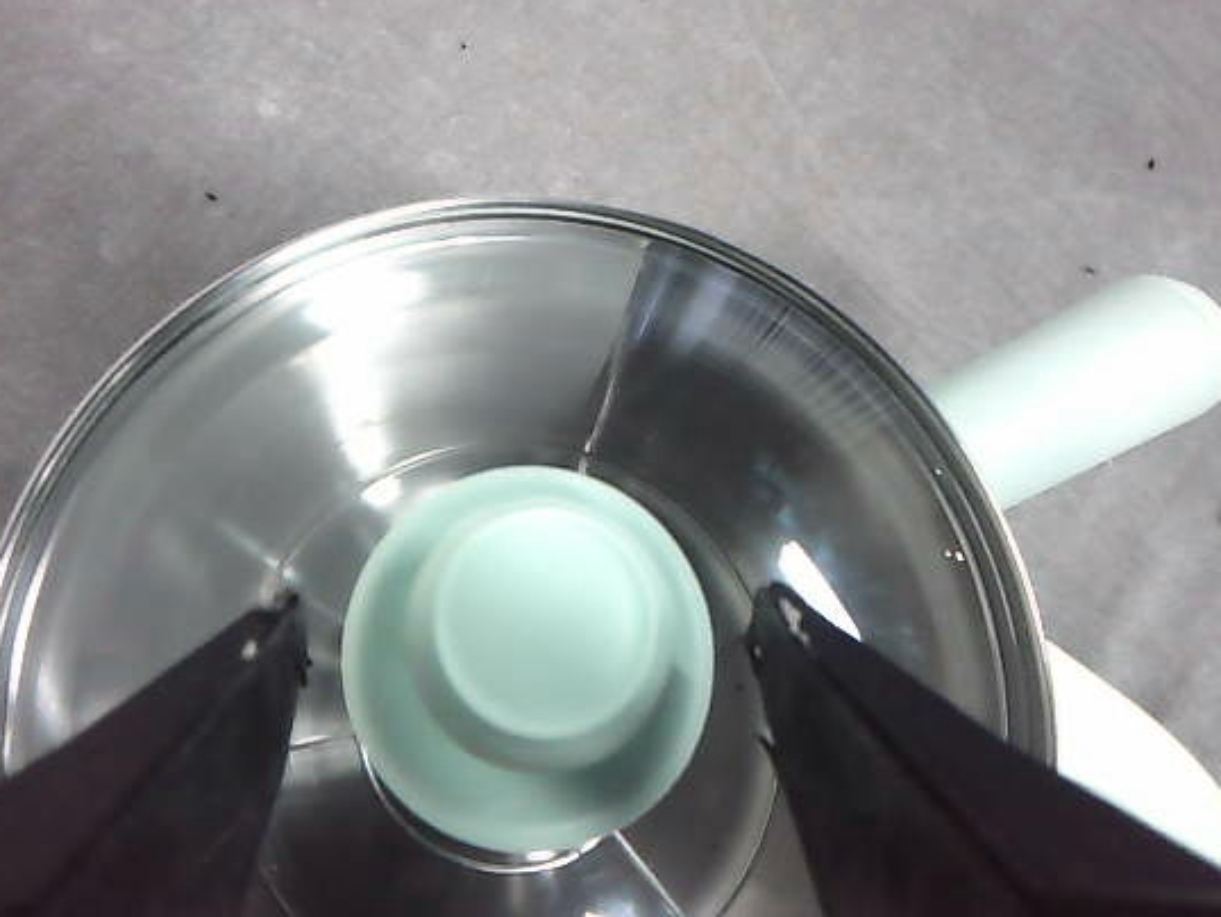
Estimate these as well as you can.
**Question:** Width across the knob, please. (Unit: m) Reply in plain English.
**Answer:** Close to 0.049 m.

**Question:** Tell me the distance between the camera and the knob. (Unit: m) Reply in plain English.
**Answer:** 0.115 m or so.

